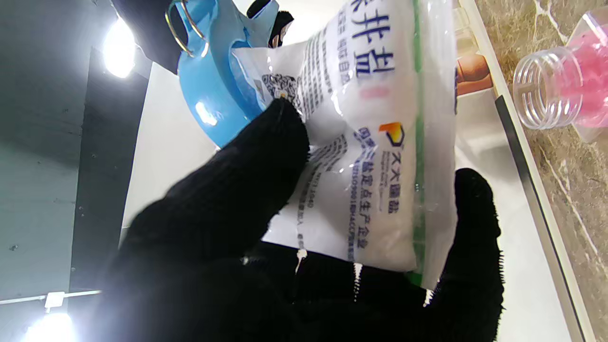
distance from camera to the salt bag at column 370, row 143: 7.5cm
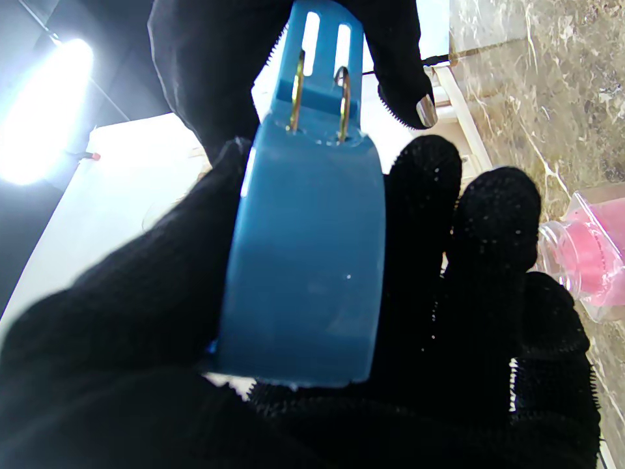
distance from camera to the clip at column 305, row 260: 7.3cm
